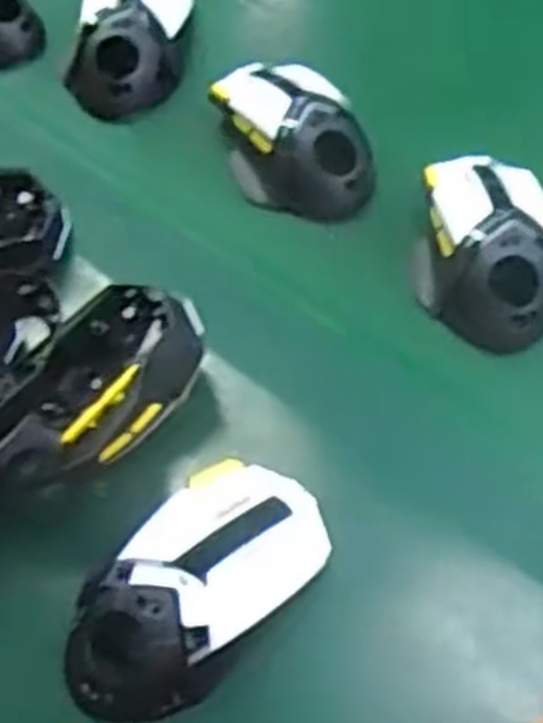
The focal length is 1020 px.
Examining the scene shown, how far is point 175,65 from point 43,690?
361 mm

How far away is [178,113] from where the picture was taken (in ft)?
1.98

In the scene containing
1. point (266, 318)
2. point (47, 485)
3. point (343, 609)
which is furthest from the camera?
point (266, 318)

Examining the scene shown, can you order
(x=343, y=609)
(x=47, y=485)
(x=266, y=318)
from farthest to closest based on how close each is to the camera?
1. (x=266, y=318)
2. (x=47, y=485)
3. (x=343, y=609)

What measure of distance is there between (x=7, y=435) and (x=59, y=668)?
0.332ft

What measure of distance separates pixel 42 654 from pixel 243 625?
8.7cm

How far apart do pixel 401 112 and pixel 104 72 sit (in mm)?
253

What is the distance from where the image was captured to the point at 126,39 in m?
0.60

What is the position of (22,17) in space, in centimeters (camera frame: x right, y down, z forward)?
(-15.1, -21.0, 62.8)

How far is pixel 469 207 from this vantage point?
512mm

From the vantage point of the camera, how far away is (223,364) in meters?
0.51

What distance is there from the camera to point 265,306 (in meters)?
0.53

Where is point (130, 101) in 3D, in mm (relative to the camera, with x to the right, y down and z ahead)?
(-82, -152, 600)

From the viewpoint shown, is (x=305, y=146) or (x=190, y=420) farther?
(x=305, y=146)

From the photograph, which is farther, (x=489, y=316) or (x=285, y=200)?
(x=285, y=200)

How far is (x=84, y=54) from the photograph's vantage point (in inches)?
23.75

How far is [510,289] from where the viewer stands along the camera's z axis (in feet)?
1.63

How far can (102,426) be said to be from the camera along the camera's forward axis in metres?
0.44

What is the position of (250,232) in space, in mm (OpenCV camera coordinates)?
(-11, -69, 547)

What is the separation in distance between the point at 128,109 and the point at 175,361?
0.21 metres

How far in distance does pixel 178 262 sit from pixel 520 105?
0.32 metres

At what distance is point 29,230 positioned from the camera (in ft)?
1.74
